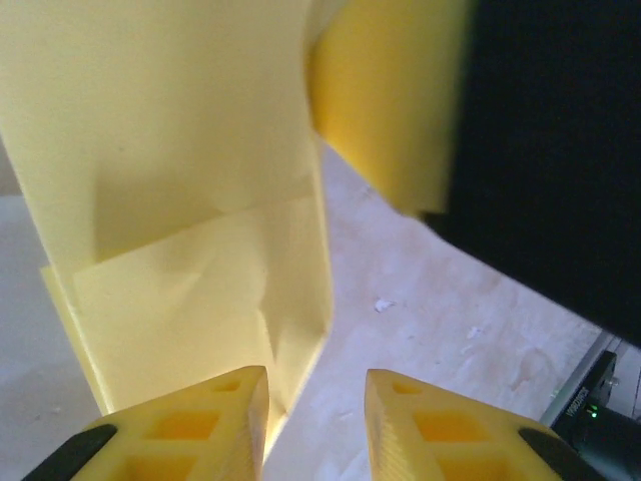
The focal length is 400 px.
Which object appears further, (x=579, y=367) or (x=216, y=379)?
(x=579, y=367)

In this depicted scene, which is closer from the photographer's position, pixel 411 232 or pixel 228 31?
pixel 228 31

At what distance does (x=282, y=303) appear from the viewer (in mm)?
118

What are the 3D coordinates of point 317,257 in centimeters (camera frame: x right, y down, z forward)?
(0.1, 0.4, 12.3)

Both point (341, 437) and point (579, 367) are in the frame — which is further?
point (579, 367)

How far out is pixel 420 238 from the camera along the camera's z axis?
15.7cm

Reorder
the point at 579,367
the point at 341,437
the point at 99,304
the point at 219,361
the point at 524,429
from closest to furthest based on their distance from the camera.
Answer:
the point at 524,429 → the point at 99,304 → the point at 219,361 → the point at 341,437 → the point at 579,367

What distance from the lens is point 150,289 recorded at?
0.300ft

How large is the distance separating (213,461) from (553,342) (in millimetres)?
317

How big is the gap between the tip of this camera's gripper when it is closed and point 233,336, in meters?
0.029

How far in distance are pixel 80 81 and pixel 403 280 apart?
0.122 metres

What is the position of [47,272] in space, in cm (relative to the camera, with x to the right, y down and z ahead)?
(-5.3, 0.6, 7.7)

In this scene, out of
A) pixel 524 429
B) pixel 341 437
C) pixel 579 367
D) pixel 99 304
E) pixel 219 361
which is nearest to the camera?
pixel 524 429

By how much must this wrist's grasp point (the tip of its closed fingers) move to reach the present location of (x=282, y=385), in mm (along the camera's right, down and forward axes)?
(-11, 10, 31)

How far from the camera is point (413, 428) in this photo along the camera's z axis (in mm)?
64

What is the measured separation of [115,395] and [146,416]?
0.098ft

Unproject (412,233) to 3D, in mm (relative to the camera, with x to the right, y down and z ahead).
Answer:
(38, -4, 153)

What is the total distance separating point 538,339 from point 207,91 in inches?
10.96

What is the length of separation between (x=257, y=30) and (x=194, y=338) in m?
0.078

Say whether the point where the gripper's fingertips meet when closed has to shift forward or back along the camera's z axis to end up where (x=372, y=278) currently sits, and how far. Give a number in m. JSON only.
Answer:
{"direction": "forward", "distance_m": 0.049}

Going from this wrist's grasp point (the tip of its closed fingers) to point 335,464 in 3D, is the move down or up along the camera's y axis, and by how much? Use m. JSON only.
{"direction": "down", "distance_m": 0.050}

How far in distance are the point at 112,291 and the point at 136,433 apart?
3.5 cm

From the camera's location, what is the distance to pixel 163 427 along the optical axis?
6.9 cm

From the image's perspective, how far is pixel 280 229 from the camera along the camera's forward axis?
0.368 ft

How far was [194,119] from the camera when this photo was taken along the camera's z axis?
0.090 m

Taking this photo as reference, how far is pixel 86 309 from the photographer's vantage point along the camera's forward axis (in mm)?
83

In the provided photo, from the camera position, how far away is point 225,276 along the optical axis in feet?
0.339
